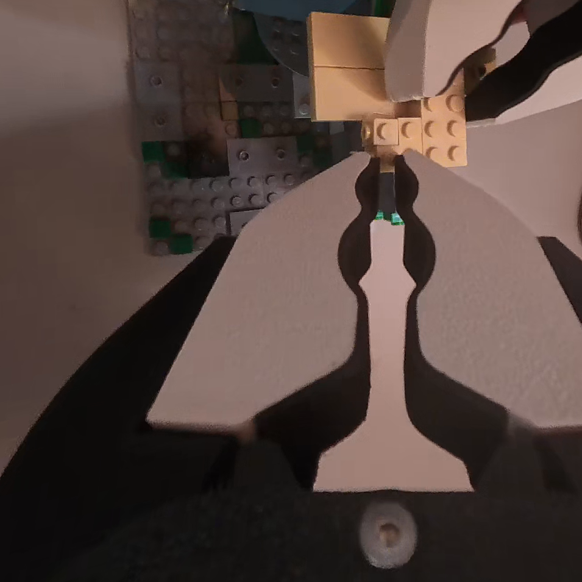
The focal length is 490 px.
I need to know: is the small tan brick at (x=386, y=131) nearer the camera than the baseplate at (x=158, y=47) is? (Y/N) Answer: Y
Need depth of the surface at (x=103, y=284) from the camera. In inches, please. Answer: Estimated at 8.9 inches.
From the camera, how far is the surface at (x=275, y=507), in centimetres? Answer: The surface at (x=275, y=507) sits about 5.9 centimetres away.
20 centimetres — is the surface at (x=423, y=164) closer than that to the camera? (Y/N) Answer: Y
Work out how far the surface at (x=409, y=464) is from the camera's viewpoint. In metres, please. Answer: About 0.286 metres from the camera.
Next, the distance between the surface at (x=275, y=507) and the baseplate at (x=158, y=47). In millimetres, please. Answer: Approximately 198 millimetres.
